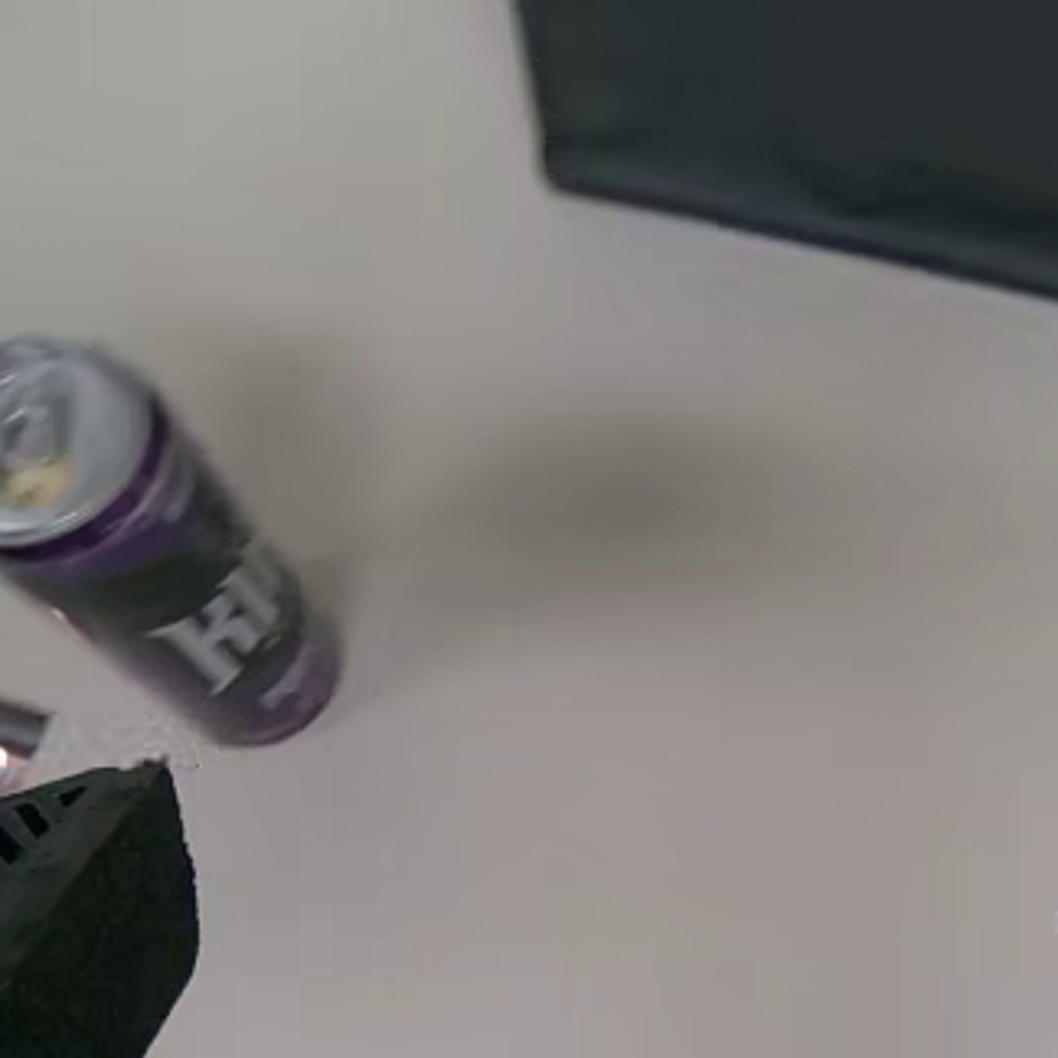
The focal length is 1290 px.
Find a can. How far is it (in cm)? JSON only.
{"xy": [53, 462], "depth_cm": 28.2}
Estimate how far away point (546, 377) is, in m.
0.462
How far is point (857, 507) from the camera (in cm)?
44.6
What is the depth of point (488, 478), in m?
0.449
